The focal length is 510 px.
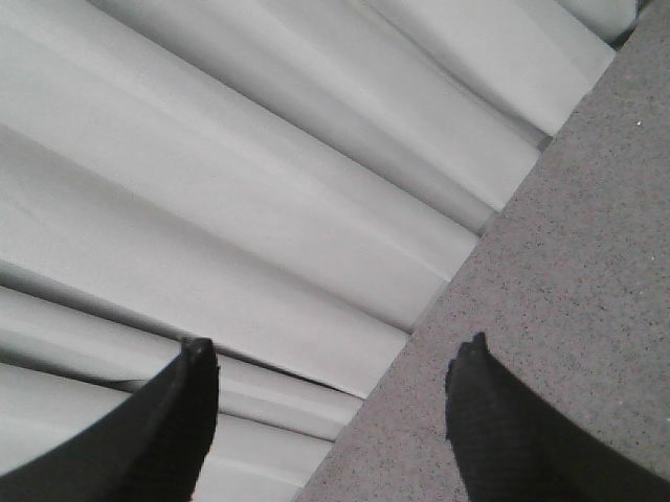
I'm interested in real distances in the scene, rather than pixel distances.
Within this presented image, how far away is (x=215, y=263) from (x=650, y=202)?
44.6 cm

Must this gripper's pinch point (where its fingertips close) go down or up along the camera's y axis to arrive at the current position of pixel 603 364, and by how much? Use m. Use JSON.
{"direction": "down", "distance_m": 0.091}

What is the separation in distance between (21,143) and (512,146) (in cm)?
52.2

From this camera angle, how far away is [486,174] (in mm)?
622

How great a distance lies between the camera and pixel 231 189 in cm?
52.5

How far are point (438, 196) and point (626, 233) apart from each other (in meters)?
0.21

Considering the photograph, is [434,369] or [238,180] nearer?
[238,180]

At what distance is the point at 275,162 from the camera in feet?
1.64

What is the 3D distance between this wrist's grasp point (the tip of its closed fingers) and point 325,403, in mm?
559

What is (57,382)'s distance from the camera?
51.5cm

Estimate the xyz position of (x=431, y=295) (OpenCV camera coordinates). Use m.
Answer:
(0.126, 0.085, 0.675)

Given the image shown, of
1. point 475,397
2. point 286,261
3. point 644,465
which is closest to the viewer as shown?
point 475,397

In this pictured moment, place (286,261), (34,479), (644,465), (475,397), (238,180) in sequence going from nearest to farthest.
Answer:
(34,479) → (475,397) → (644,465) → (238,180) → (286,261)

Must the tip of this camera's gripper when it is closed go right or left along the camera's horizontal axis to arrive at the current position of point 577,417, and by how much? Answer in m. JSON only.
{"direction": "right", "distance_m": 0.222}

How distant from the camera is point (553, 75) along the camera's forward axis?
61.0 centimetres

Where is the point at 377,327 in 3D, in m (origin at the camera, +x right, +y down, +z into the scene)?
(0.053, 0.124, 0.655)

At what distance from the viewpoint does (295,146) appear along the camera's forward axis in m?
0.51

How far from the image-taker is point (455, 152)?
59.1 centimetres

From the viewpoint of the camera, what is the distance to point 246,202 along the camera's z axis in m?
0.54

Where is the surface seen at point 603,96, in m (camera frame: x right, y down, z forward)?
(0.322, -0.161, 0.626)

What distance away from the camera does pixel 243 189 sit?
52.7 cm

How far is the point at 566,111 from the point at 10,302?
0.64 m

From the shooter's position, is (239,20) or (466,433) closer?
(466,433)

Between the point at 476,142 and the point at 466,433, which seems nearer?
the point at 466,433

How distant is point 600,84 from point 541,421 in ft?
2.17

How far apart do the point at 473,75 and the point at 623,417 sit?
1.250 ft

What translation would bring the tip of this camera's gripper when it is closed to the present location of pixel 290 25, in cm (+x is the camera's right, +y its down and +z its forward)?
(-4.1, -21.8, 35.2)
